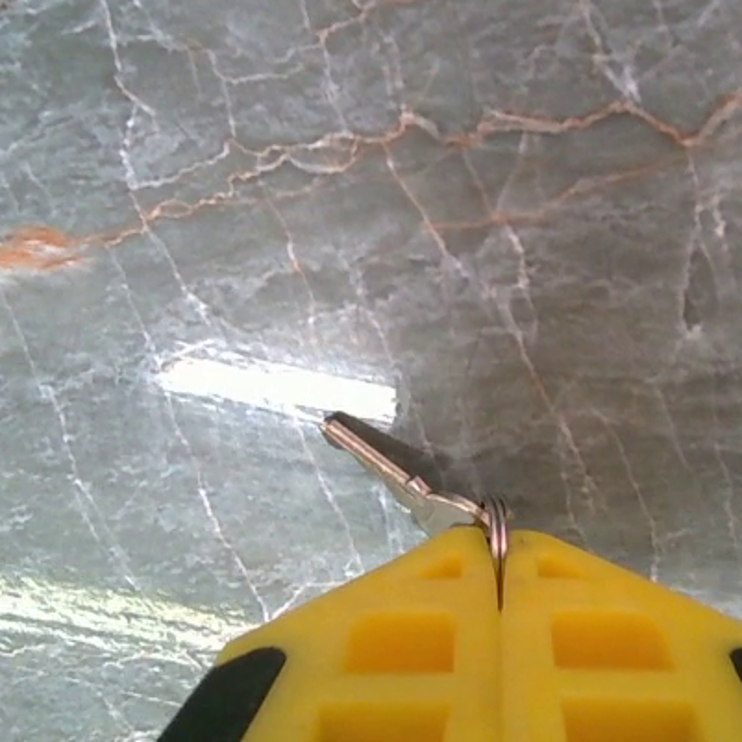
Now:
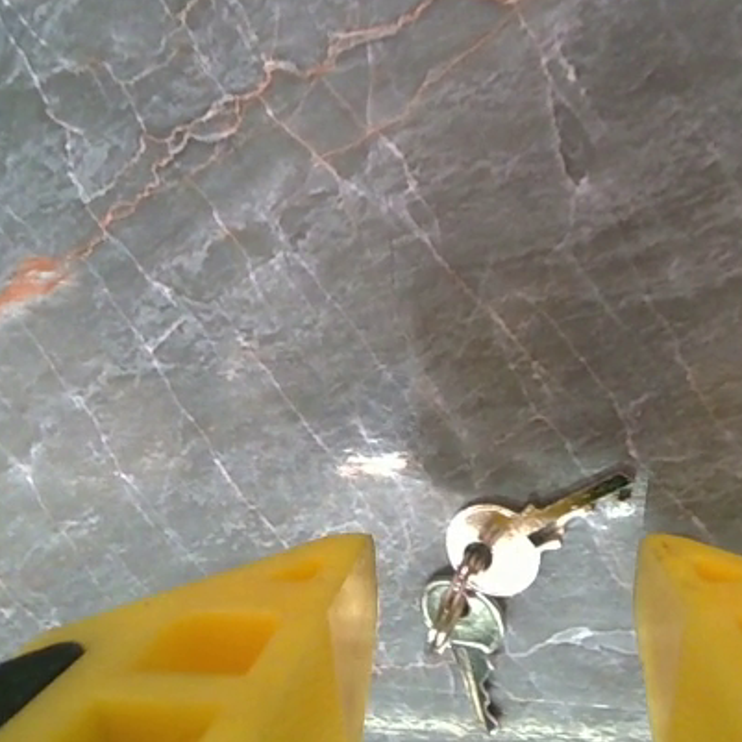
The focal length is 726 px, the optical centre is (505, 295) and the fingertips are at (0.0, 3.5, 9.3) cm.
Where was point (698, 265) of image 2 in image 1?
out of view
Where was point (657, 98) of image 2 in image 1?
out of view
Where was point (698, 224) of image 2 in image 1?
out of view
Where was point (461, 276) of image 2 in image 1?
[543, 381]
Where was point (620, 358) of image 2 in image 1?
[673, 492]
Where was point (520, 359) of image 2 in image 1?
[575, 471]
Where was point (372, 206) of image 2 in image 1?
[473, 289]
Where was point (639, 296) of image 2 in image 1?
[710, 444]
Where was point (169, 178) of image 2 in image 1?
[246, 194]
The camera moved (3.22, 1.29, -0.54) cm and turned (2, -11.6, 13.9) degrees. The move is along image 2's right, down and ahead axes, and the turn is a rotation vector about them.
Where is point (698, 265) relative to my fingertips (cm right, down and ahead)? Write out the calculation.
Match in image 1: out of view, so can't triangulate
Depth: about 8.8 cm
Right of the camera = (x - centre x) * depth / focal length = (698 - 505) * 8.8 / 726 = 2.3 cm
Down from the camera = (y - centre y) * depth / focal length = (265 - 295) * 8.8 / 726 = -0.4 cm
Offset = (right, down, depth) - fingertips = (2.3, -0.4, 8.8) - (0.0, 3.5, 9.3) = (2.3, -3.9, -0.5) cm
Is that point where the fingertips would close? no
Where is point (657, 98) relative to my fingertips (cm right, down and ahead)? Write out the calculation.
Match in image 1: out of view, so can't triangulate
Depth: about 8.3 cm
Right of the camera = (x - centre x) * depth / focal length = (657 - 505) * 8.3 / 726 = 1.7 cm
Down from the camera = (y - centre y) * depth / focal length = (98 - 295) * 8.3 / 726 = -2.3 cm
Offset = (right, down, depth) - fingertips = (1.7, -2.3, 8.3) - (0.0, 3.5, 9.3) = (1.7, -5.8, -1.0) cm
Is that point where the fingertips would close? no
